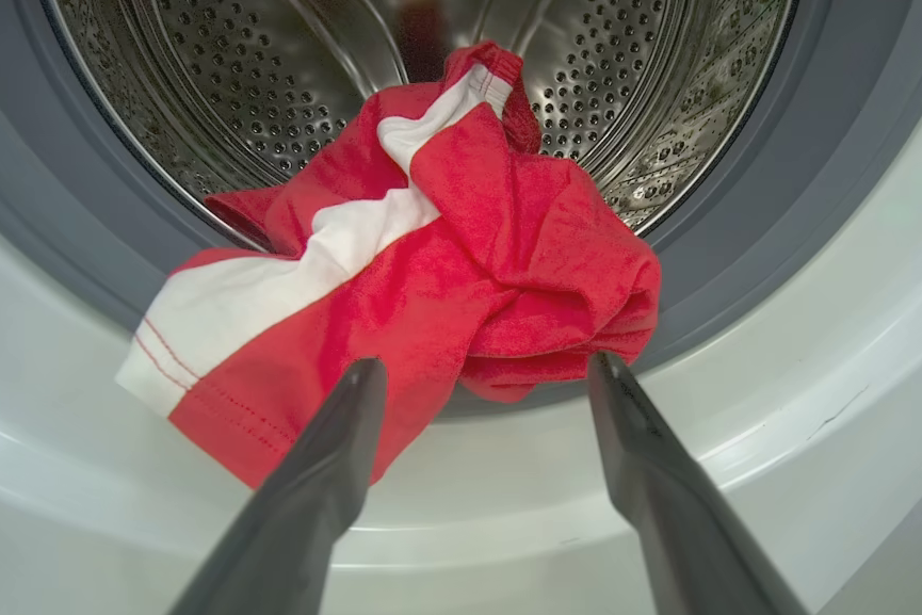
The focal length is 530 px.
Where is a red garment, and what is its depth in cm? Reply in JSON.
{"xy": [456, 266], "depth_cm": 18.3}
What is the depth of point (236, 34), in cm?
45.0
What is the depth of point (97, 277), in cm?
16.7
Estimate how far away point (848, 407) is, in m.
0.24
